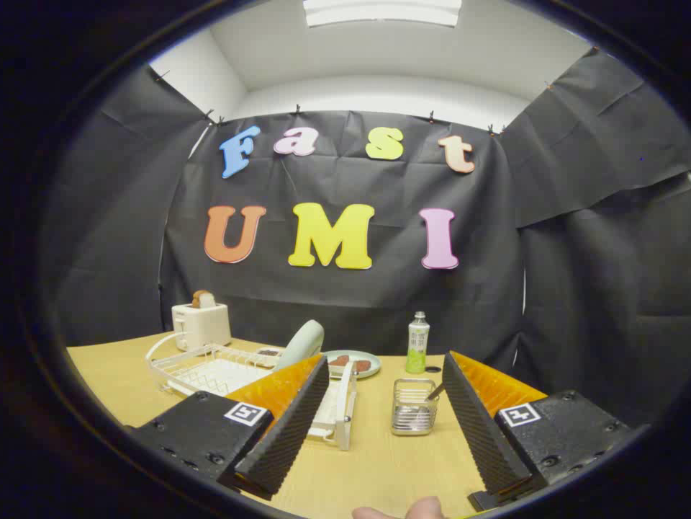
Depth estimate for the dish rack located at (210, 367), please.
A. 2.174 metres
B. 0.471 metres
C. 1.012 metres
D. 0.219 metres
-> B.
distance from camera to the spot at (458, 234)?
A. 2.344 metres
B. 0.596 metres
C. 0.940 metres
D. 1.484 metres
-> C.
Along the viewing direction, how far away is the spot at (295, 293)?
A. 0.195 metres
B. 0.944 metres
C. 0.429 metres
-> B.
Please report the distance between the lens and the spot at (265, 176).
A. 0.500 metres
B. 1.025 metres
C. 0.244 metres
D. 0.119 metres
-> B.
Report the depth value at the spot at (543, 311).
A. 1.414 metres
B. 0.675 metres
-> B.
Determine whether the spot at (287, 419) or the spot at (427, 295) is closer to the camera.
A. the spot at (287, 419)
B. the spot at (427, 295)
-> A.
